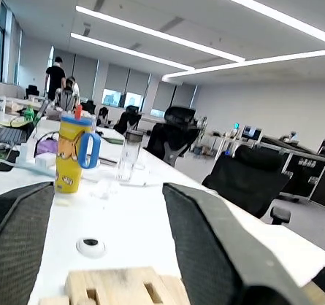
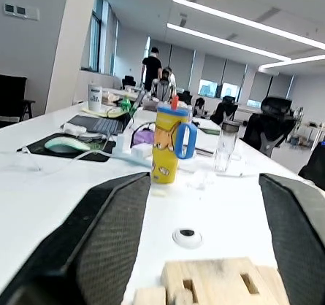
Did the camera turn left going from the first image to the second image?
yes
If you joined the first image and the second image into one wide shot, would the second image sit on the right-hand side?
no
